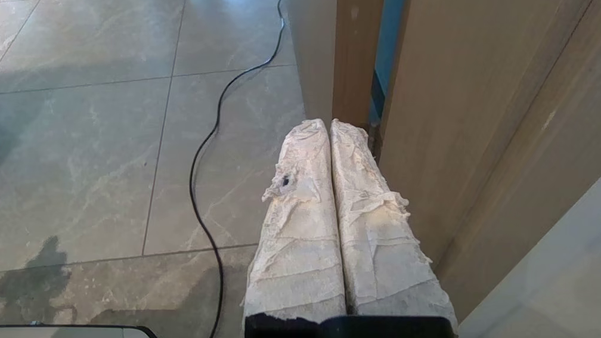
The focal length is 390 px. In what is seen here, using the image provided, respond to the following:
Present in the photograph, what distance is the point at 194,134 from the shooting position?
1048 millimetres

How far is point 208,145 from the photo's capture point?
1022mm

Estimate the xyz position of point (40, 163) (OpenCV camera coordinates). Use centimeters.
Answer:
(-68.4, -1.4, 99.1)

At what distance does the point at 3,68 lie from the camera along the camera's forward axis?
4.099 feet

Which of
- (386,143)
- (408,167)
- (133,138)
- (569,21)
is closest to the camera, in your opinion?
(569,21)

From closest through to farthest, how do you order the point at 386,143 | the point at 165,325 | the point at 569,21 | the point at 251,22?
the point at 569,21, the point at 386,143, the point at 165,325, the point at 251,22

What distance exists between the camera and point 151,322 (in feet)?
2.441

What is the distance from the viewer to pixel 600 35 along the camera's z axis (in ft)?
0.631

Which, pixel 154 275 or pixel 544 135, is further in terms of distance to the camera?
pixel 154 275

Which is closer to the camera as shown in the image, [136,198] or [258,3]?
[136,198]

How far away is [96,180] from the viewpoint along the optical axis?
953 mm

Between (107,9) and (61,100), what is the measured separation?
20.96 inches

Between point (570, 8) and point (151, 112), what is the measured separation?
3.523ft

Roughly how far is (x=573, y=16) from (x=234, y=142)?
2.918ft

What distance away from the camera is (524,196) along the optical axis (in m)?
0.306

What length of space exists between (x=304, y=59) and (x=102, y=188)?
589 millimetres

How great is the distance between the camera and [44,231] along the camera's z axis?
2.839 ft

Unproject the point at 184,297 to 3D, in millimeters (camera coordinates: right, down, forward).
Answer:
(-232, 255, 772)

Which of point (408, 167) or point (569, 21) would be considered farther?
point (408, 167)

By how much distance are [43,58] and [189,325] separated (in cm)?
109.2

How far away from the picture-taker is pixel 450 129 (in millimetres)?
329

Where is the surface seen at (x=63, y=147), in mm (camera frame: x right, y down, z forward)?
(-642, -58, 1023)

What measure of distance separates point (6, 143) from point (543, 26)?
1256mm
